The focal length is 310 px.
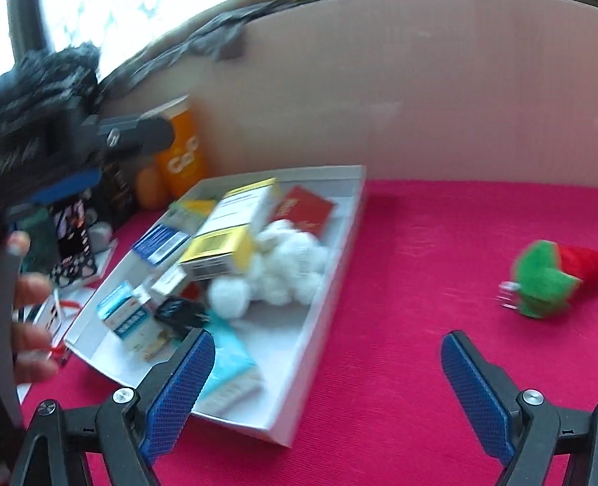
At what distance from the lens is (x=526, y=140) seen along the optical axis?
0.284 m

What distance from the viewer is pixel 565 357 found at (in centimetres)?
14.1

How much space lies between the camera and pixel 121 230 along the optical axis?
1.602 feet

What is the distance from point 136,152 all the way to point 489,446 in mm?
161

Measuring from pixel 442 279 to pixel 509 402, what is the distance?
19.0 cm

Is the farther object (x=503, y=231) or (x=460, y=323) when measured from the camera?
(x=503, y=231)

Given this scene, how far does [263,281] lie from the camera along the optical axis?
0.238 meters

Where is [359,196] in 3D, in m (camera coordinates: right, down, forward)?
(0.062, -0.048, 0.310)

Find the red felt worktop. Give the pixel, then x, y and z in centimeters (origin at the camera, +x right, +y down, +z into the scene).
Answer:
(431,278), at (11.2, 3.0, 24.2)

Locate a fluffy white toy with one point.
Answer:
(282, 263)

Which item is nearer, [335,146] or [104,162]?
[104,162]

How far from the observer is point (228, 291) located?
0.217m

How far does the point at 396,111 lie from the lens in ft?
1.102

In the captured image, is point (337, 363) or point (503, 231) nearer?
point (337, 363)

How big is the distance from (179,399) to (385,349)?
0.160 metres

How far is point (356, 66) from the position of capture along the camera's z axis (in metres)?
0.319

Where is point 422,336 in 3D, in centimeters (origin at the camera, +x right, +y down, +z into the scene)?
(8.9, 6.7, 20.1)

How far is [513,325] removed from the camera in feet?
0.587

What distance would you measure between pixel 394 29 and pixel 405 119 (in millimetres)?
115
